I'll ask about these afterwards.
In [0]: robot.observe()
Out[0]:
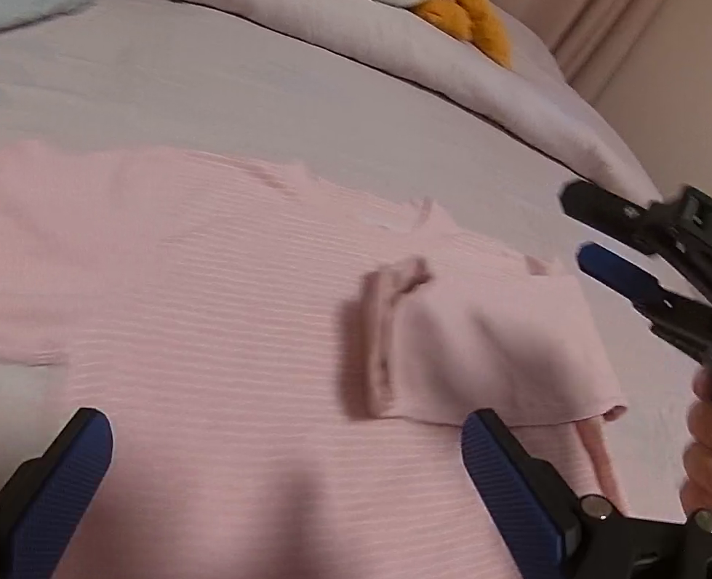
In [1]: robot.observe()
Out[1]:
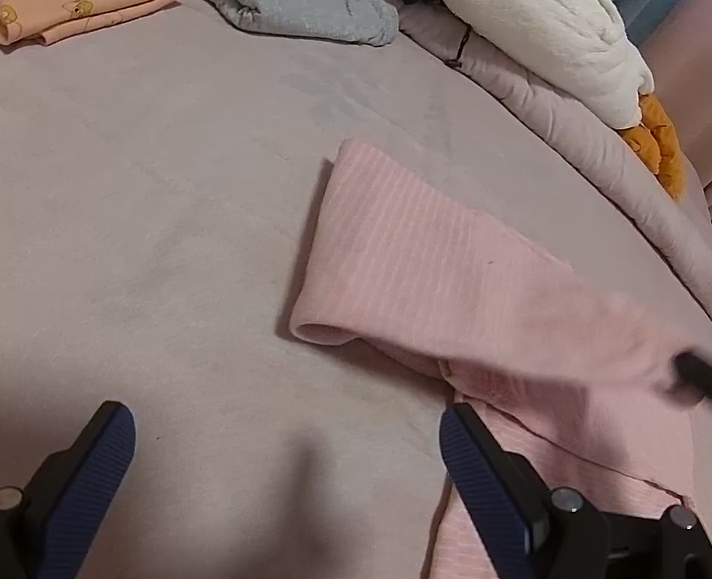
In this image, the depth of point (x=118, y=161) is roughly 7.8 inches.
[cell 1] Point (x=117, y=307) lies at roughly 6.3 inches from the camera.
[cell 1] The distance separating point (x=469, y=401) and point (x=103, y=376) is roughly 7.1 inches.
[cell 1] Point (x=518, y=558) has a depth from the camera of 2.7 inches.
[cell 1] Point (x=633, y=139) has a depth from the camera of 28.5 inches.
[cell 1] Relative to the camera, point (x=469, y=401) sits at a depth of 9.1 inches.
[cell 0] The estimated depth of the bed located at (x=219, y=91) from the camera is 13.9 inches.
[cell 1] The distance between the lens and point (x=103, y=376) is 5.7 inches.
